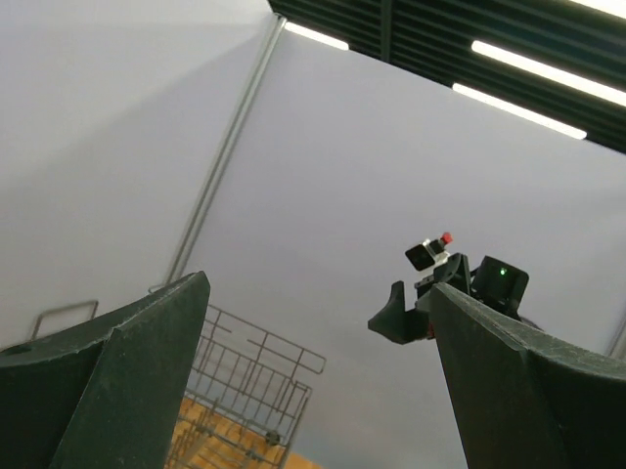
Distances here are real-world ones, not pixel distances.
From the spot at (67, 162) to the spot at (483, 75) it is 108.8 inches.
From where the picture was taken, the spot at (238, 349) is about 37.9 inches away.
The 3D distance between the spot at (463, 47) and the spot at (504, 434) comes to 108.3 inches.
